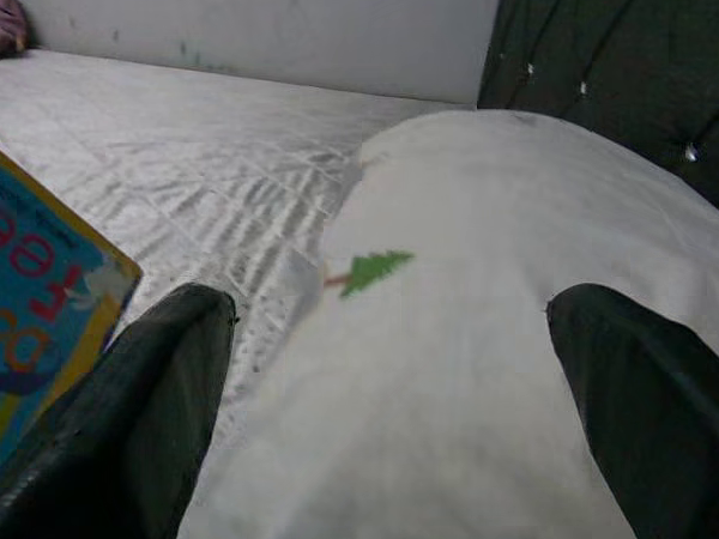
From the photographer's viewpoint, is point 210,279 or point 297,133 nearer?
point 210,279

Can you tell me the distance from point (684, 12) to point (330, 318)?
0.47m

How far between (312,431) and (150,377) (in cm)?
15.3

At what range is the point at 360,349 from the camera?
23.4 cm

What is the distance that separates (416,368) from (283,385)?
0.230 ft

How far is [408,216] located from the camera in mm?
320

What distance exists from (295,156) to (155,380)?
793 millimetres

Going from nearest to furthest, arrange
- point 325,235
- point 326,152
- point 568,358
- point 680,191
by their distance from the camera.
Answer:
point 568,358 → point 680,191 → point 325,235 → point 326,152

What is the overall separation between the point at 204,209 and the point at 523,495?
0.54 metres

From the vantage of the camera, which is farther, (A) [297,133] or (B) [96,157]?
(A) [297,133]

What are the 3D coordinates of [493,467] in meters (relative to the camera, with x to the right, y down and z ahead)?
(0.049, 0.073, 0.179)

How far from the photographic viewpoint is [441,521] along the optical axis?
177mm

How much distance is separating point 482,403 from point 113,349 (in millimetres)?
153

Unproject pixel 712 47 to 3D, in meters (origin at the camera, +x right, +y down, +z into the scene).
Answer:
(0.305, -0.192, 0.424)

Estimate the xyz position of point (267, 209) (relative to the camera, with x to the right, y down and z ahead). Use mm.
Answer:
(-121, -80, 647)

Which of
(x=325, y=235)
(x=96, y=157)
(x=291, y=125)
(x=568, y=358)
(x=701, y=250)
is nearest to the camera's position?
(x=568, y=358)

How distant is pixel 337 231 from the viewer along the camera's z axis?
0.37 meters

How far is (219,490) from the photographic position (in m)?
0.22

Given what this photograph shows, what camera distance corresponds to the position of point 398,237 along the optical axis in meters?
0.30

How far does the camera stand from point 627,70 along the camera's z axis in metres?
0.55

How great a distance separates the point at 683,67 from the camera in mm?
457

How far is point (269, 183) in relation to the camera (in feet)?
2.35
